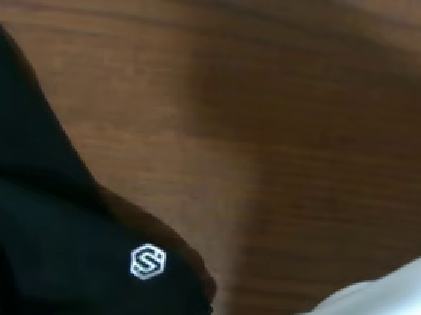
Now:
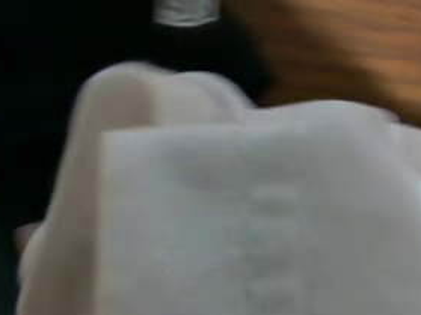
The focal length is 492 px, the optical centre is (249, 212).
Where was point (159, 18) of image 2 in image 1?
[133, 271]
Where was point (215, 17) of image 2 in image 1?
[168, 269]
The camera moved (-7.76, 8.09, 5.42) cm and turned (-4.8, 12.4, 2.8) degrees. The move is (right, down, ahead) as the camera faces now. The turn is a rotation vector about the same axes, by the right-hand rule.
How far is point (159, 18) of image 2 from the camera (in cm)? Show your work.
In image 1: (133, 271)
Lens distortion: small
With the camera's turn undone = (133, 271) rotated by (4.8, -12.4, -2.8) degrees = (16, 241)
Shift in y = 241 - 18 = 223 px
Pixels from centre = 241 - 212 = 29 px
Depth = (focal length * move down - pixels from centre * move ahead) / shift = (492 * 8.09 - 29 * 5.42) / 223 = (3980.28 - 157.18) / 223 = 3823.1 / 223 = 17.1 cm
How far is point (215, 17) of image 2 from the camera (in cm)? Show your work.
In image 1: (168, 269)
Lens distortion: small
With the camera's turn undone = (168, 269) rotated by (4.8, -12.4, -2.8) degrees = (56, 236)
Shift in y = 236 - 17 = 219 px
Pixels from centre = 236 - 212 = 24 px
Depth = (focal length * move down - pixels from centre * move ahead) / shift = (492 * 8.09 - 24 * 5.42) / 219 = (3980.28 - 130.08) / 219 = 3850.2 / 219 = 17.6 cm
